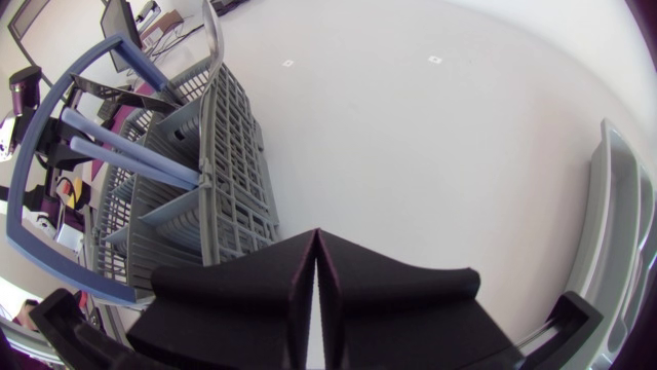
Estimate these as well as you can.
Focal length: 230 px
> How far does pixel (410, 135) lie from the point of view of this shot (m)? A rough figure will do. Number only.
0.23
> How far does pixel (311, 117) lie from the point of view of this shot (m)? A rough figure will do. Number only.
0.28
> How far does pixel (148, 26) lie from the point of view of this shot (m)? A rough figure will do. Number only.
0.88
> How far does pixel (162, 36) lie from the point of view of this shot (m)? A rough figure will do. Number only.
1.04
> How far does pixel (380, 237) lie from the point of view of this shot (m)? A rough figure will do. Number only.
0.19
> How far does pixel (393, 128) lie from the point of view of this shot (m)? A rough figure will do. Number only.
0.24
